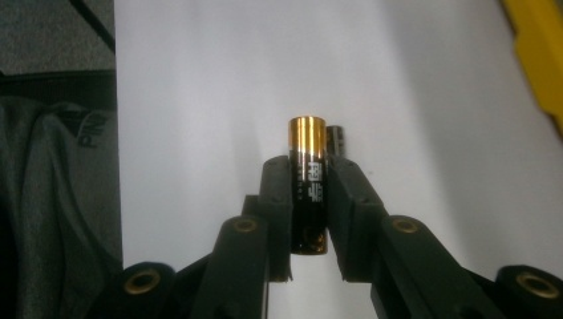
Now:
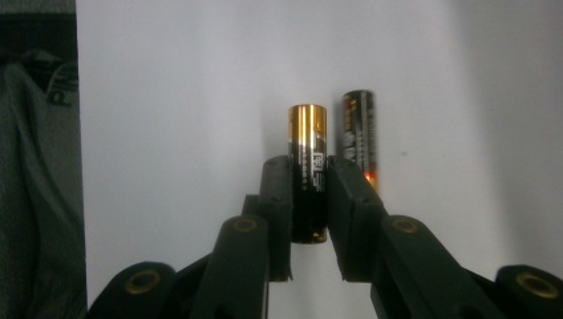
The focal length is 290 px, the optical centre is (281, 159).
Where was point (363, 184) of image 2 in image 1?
on the gripper
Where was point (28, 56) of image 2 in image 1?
[60, 108]
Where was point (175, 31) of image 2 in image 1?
[193, 87]
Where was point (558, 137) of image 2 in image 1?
[485, 156]
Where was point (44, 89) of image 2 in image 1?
[75, 134]
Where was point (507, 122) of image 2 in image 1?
[447, 146]
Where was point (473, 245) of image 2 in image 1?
hidden
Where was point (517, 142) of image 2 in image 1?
[455, 161]
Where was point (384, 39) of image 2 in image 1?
[350, 88]
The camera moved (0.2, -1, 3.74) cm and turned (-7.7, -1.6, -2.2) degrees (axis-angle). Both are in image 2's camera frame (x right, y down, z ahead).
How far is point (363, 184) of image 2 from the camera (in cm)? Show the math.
Same point in image 1: it moves with the camera, so can't triangulate
Depth ≈ 8.1 cm
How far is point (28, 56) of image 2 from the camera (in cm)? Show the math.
Same point in image 1: (60, 108)
Lens distortion: small
With the camera's turn undone = (60, 108) rotated by (7.7, 1.6, 2.2) degrees = (68, 60)
Shift in x = 68 − 28 = 40 px
Pixels from centre = 68 − 281 = -213 px
Depth = (focal length × move right − pixels from centre × move ahead) / shift = (290 × 0.2 − (-213) × 3.74) / 40 = (58 − (-796.62)) / 40 = 854.62 / 40 = 21.4 cm
